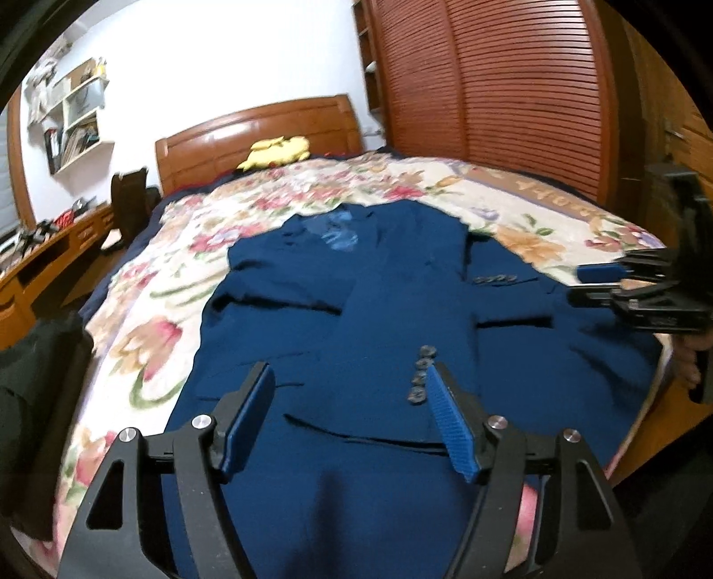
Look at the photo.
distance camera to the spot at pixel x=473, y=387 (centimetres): 19.0
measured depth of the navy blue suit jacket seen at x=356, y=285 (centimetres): 33.6
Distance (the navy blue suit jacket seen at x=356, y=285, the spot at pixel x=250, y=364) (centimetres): 15.6
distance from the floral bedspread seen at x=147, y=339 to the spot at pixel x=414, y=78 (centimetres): 162.3
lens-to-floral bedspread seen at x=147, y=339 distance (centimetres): 33.1
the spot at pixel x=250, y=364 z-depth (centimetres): 25.8
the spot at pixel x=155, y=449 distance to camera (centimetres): 6.0
